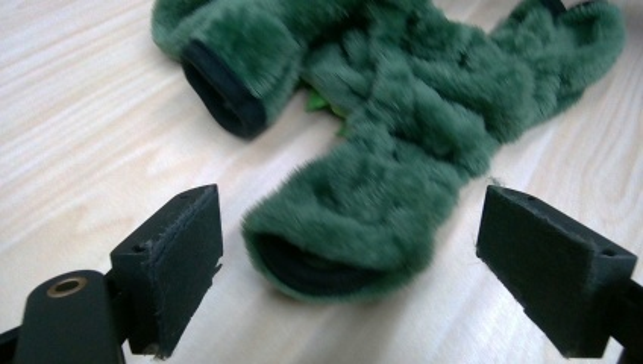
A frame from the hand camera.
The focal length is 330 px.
which one is more distant point x=137, y=267 or point x=304, y=94 -> Point x=304, y=94
If I'm looking through this camera, how far away is point x=493, y=188? Report lengths in cm. -> 8.3 cm
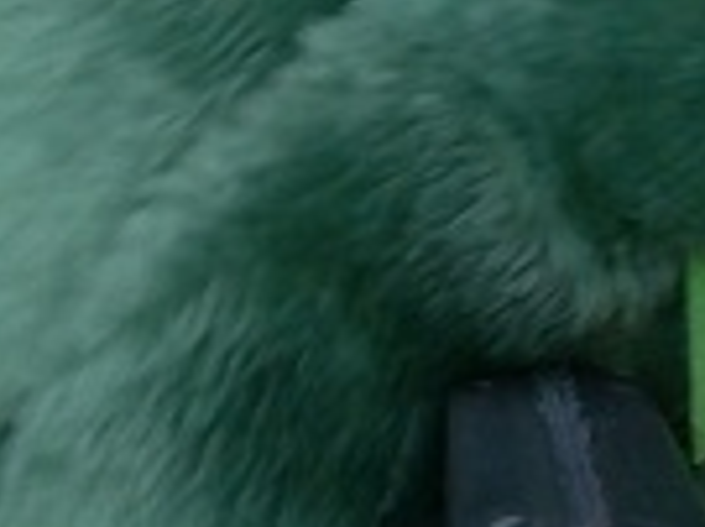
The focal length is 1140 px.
If I'm looking through this camera, how far away is point x=117, y=310? Report lengths in cm. -> 11.0 cm
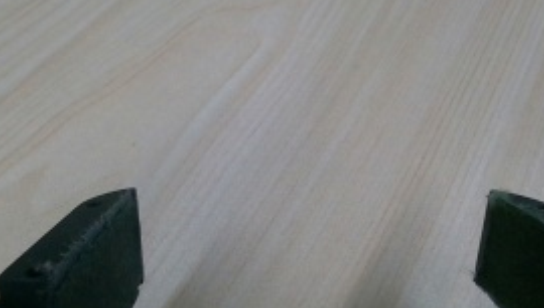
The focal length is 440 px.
If I'm looking through this camera, how far away is point x=440, y=200? Report lengths in cm. -> 13.5 cm
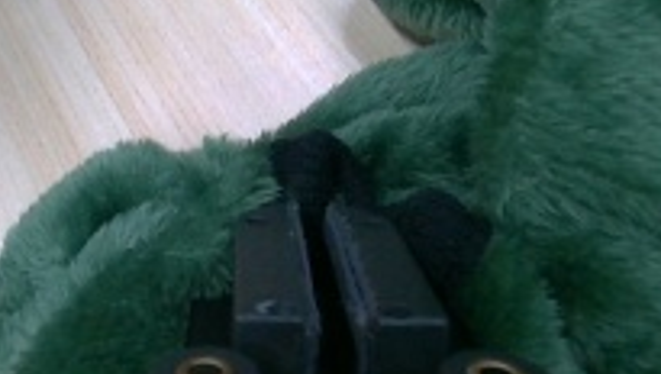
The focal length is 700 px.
If I'm looking through this camera, how far away is point x=166, y=256? Report lengths in cm. -> 8.8 cm
